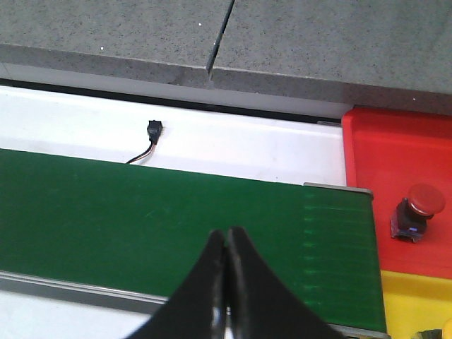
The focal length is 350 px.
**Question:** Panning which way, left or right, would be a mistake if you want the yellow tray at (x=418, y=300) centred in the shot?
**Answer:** left

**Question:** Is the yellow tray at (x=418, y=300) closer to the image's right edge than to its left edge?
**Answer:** yes

